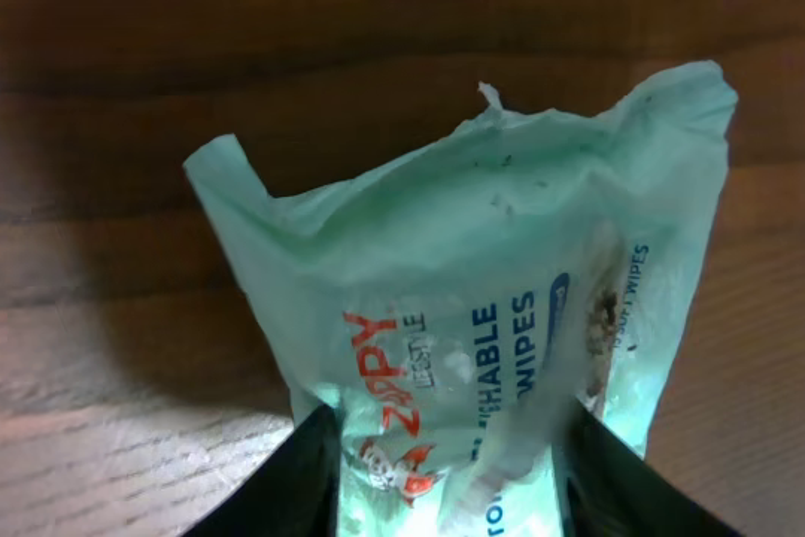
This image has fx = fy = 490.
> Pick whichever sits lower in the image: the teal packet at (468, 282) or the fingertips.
The fingertips
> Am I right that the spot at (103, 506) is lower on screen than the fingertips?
Yes
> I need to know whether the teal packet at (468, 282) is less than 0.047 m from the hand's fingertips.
Yes
